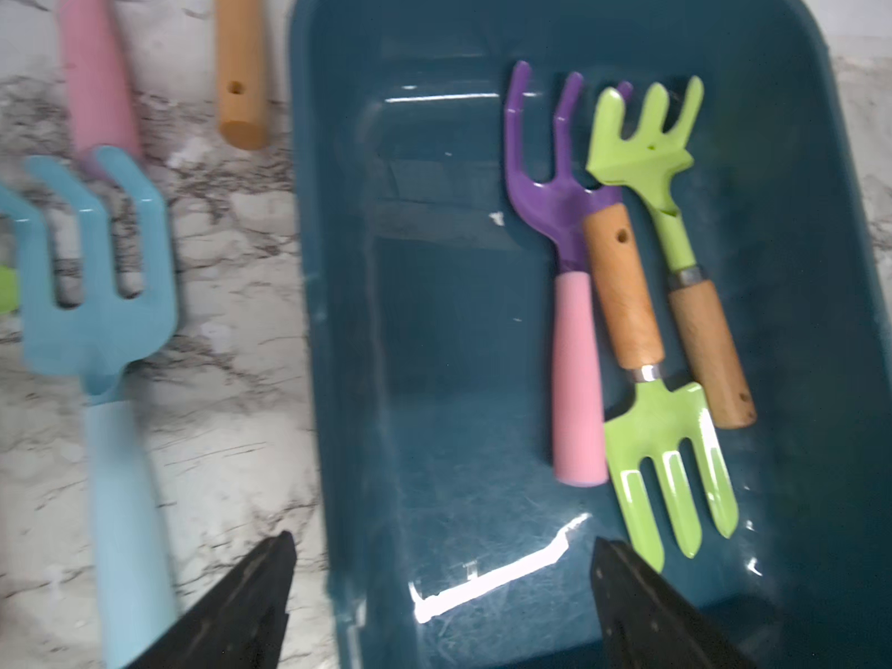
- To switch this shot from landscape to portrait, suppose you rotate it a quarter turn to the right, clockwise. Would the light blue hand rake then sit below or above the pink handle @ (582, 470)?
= above
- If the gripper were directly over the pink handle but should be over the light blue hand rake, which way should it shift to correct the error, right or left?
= left
